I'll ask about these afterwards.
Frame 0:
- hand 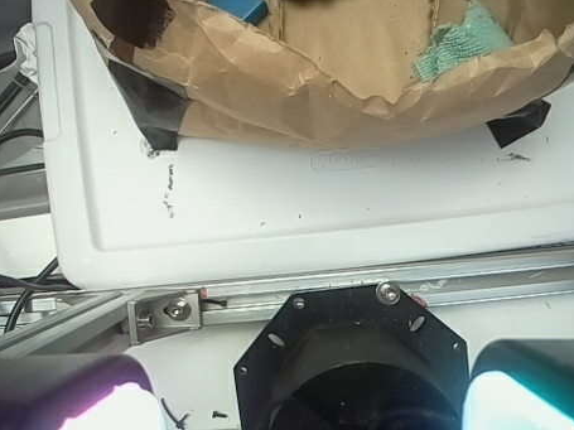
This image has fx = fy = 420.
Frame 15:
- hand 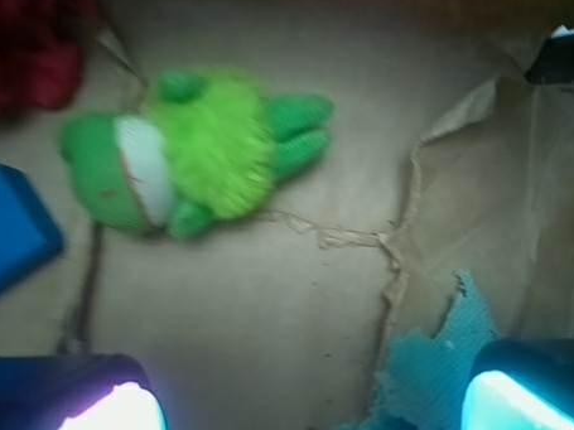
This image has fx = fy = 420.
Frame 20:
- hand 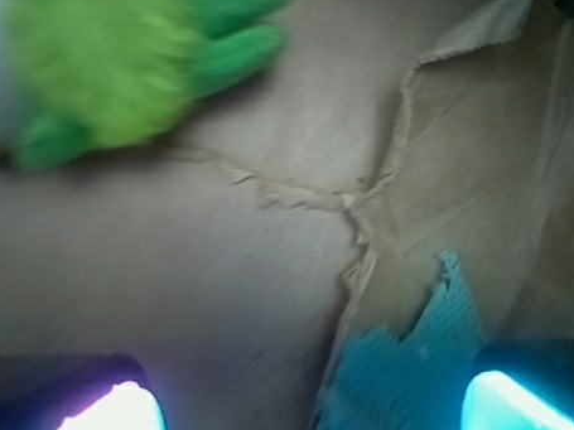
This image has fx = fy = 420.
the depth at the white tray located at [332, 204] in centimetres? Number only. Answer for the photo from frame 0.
30.1

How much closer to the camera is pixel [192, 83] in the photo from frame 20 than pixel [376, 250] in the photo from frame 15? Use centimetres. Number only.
7.0

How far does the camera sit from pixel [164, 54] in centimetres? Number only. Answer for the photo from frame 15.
14.1

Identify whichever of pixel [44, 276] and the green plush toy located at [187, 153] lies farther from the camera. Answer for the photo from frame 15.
pixel [44, 276]

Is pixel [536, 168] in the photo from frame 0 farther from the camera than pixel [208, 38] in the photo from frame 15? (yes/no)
yes

